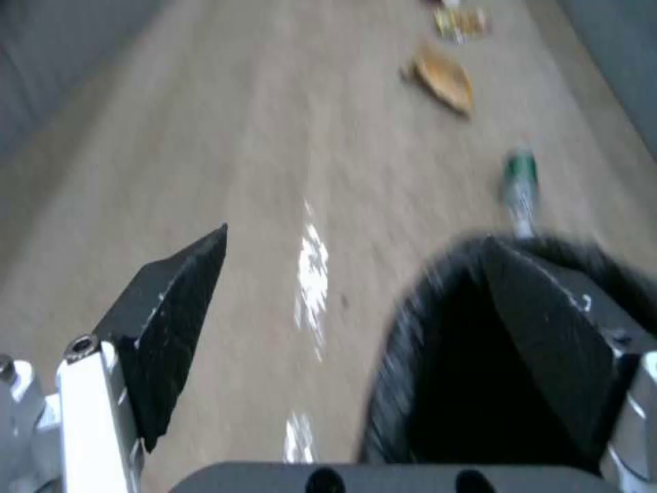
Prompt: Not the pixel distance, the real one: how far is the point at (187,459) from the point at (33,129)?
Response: 0.60 metres.

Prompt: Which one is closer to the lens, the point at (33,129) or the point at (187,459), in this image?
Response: The point at (187,459).

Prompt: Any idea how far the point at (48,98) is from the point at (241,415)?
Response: 0.64 metres.

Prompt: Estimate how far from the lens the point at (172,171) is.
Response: 0.63 metres.

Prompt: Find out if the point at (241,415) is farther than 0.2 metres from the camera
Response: Yes.

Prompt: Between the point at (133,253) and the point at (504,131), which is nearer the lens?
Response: The point at (133,253).

